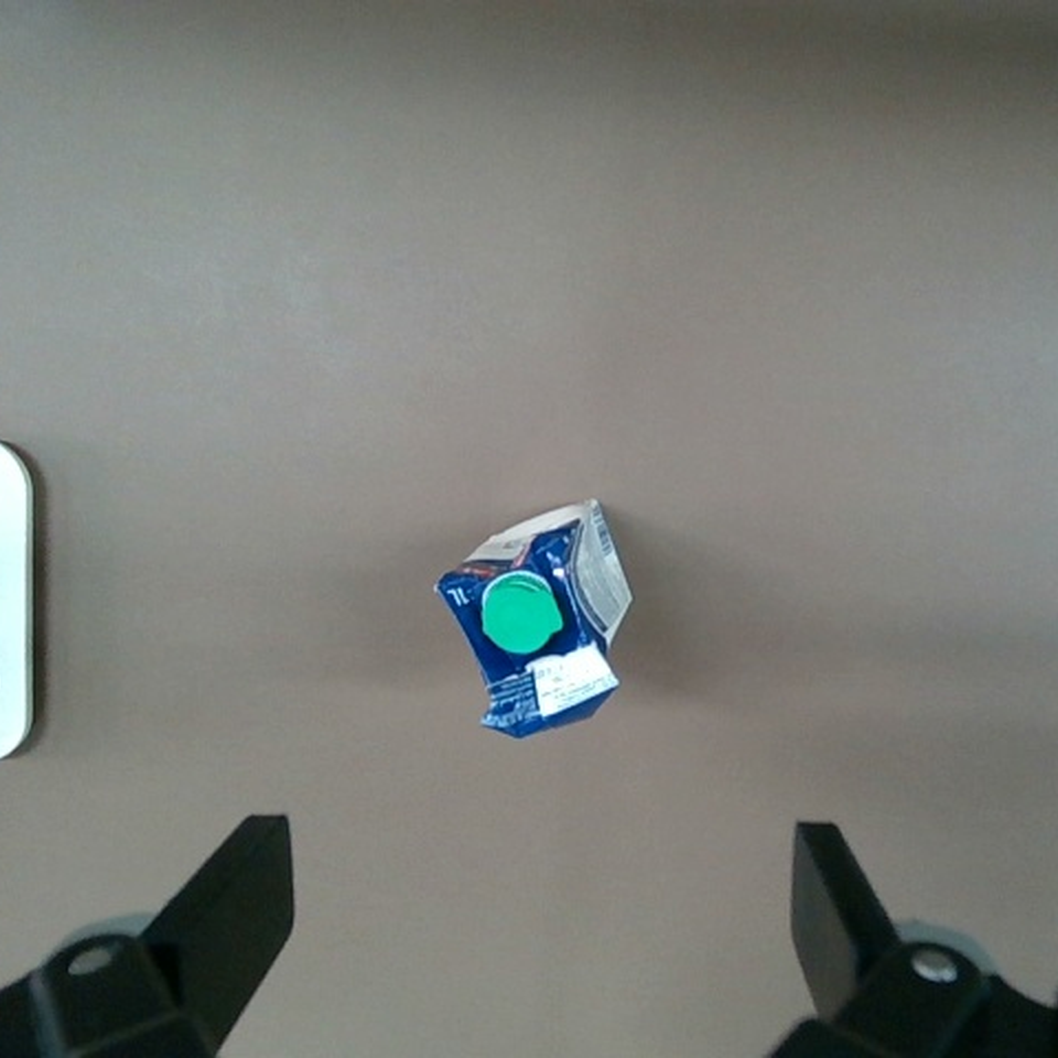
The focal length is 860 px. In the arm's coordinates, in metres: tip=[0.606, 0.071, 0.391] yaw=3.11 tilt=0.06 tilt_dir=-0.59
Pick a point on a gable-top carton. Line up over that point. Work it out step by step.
Gable-top carton: at (536, 624)
Spot straight below the gripper: (610, 588)
Error right in the picture ≈ -0.026 m
Error up in the picture ≈ 0.005 m, after correcting for the viewing angle (in raw pixels, the point is below the landing spot)
Picture right, in the arm's axes = (cos(yaw), sin(yaw)) = (cos(3.11), sin(3.11)) = (-1.000, 0.032)
Picture up, in the arm's axes = (-sin(yaw), cos(yaw)) = (-0.032, -1.000)
Move = error right * picture right + error up * picture up = -0.026 * (-1.000, 0.032) + 0.005 * (-0.032, -1.000) = (0.026, -0.006) m
New position = tip + move = (0.606, 0.071) + (0.026, -0.006) = (0.632, 0.065) m
Distance to move = sqrt(0.026^2 + (-0.006)^2) = 0.027 m
Lined up before the move (within 0.02 m)? 0.027 >= 0.02, so no
